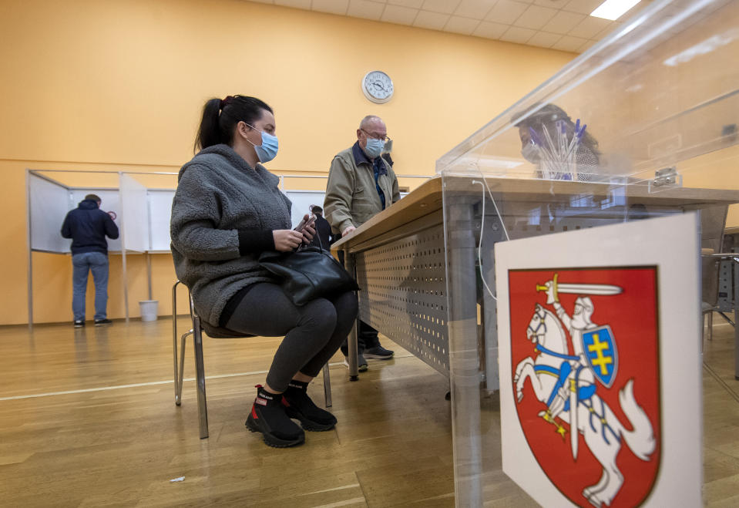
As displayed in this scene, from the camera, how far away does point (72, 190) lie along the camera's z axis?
12.8 feet

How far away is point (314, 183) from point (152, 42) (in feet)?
7.72

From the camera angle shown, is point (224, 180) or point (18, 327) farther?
point (18, 327)

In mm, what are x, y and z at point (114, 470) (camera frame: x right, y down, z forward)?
(-634, 538, 910)

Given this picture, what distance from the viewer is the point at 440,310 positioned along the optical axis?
0.84 metres

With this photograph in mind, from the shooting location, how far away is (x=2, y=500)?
0.80 metres

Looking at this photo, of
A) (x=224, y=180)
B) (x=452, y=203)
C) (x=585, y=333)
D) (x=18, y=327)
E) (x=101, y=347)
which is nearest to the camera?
(x=585, y=333)

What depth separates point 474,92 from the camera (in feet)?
16.8

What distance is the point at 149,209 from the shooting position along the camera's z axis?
4.06 meters

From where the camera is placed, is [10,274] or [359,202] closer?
[359,202]

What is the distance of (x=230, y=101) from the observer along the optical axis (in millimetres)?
1201

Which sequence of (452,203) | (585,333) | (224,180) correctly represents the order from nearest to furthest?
(585,333), (452,203), (224,180)

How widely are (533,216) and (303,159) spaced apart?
4328mm

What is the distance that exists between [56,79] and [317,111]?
2743 mm

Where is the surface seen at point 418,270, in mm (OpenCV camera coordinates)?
(132, 46, 982)

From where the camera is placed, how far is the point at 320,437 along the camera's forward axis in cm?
103

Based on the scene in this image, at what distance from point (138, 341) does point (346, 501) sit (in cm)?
257

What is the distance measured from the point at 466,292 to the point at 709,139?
27 centimetres

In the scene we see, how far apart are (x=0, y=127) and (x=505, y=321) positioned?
5.31 metres

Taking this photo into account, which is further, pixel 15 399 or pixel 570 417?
pixel 15 399

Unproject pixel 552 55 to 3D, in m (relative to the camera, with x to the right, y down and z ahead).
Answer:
(2.73, -2.97, 5.47)

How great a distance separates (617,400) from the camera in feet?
0.83

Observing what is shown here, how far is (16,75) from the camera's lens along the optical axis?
3768mm
